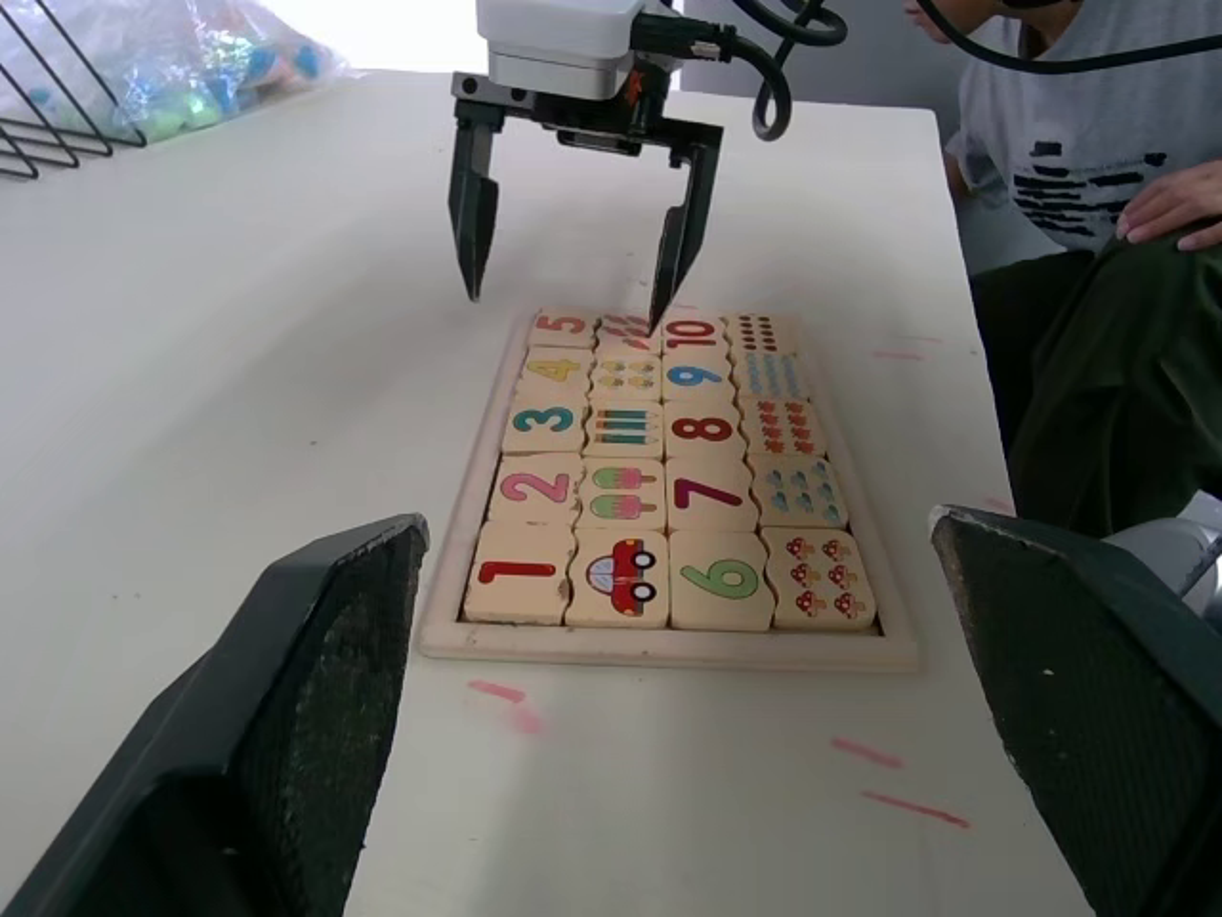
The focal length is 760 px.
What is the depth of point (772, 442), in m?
0.27
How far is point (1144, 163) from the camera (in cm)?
83.1
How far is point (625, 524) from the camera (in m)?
0.23
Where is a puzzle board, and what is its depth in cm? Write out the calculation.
Position in the image: (663, 507)
Endpoints: (464, 481), (864, 494)
Size in pixels = sqrt((864 - 464)**2 + (494 - 481)**2) = 400 px
Actual size ~ 13.2 cm
Depth = focal length * actual size / size in pixels = 760 * 13.2 / 400 = 25.1 cm
